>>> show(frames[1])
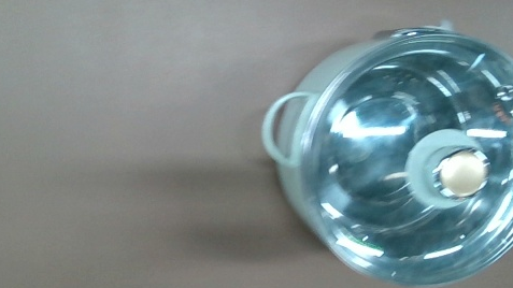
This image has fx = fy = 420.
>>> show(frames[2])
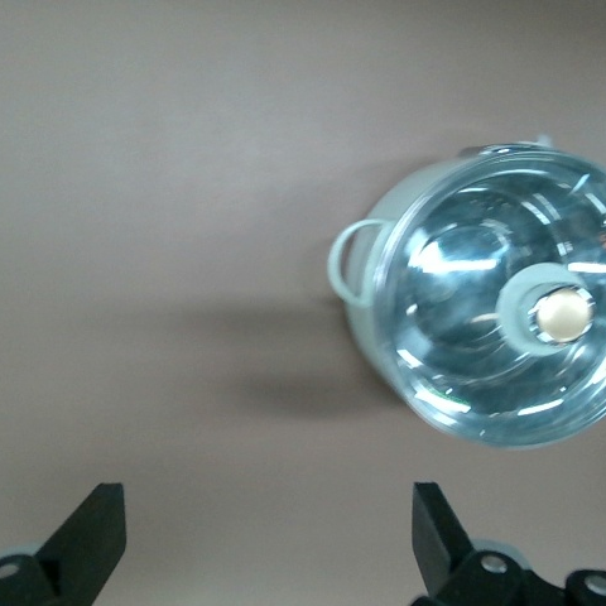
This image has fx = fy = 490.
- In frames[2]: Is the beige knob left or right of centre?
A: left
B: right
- B
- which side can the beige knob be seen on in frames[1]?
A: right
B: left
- A
